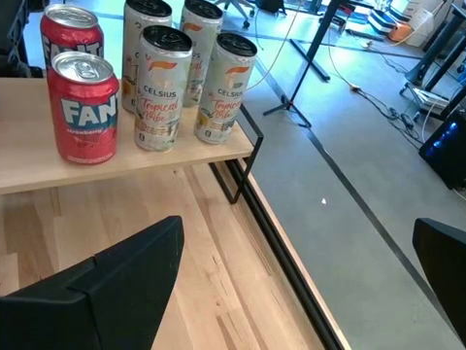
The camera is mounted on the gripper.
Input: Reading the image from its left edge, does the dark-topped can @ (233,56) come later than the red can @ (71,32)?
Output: yes
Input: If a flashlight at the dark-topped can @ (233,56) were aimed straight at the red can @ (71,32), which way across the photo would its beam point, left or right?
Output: left
